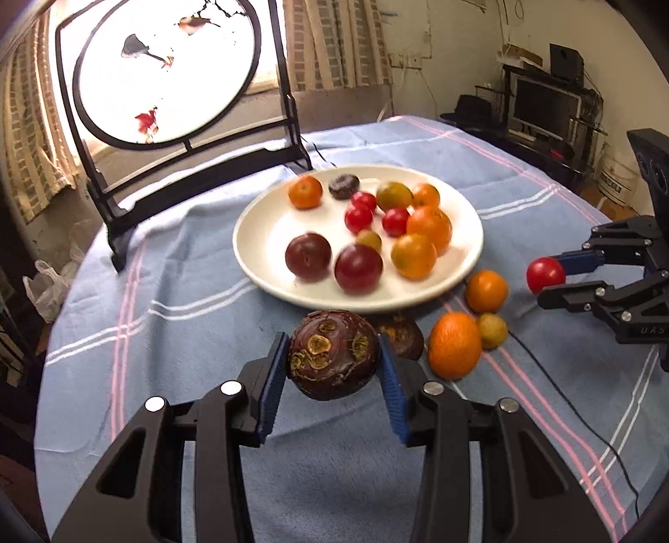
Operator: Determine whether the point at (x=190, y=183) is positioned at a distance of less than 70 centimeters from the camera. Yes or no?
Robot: Yes.
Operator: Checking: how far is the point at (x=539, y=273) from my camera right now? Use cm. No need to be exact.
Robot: I'd say 14 centimeters.
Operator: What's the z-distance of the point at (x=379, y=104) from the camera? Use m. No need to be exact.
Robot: The depth is 1.03 meters.
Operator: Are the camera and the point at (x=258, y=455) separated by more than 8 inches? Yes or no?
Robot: No.
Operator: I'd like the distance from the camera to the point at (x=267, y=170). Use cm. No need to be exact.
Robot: Around 46 centimeters.
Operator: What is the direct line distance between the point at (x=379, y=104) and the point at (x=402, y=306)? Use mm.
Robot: Straight line: 1191 millimeters.
